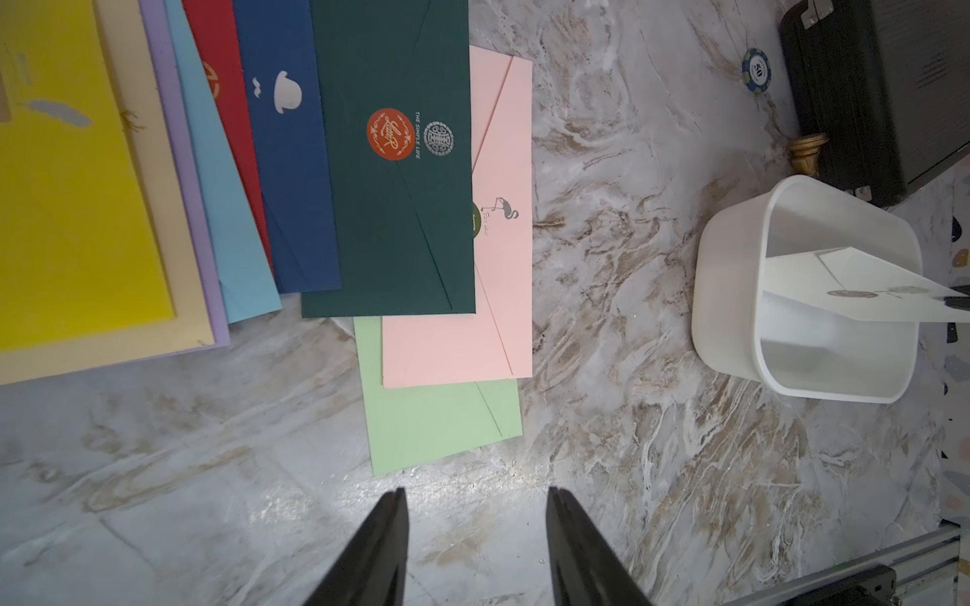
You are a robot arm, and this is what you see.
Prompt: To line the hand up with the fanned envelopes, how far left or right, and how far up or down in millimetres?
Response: 56 millimetres left and 58 millimetres up

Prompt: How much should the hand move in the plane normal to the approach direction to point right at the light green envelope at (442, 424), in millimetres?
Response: 26 millimetres left and 85 millimetres down

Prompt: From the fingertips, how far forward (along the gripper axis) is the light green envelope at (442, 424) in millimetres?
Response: 117 millimetres

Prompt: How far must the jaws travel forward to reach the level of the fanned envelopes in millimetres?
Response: 172 millimetres

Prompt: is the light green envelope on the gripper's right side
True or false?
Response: False

